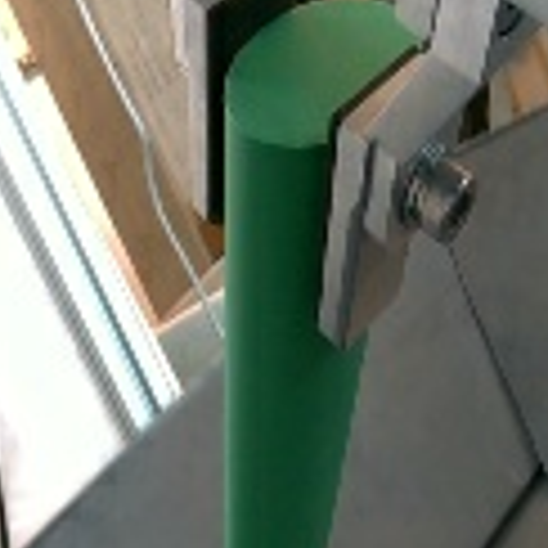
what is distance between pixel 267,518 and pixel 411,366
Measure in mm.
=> approx. 348 millimeters
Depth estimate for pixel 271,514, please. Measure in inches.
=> approx. 7.0 inches
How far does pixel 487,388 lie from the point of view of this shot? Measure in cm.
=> approx. 50.3 centimeters
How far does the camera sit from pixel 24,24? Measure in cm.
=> approx. 371.3 centimeters
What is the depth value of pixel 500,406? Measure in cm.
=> approx. 49.4 centimeters
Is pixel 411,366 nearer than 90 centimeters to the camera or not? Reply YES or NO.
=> YES
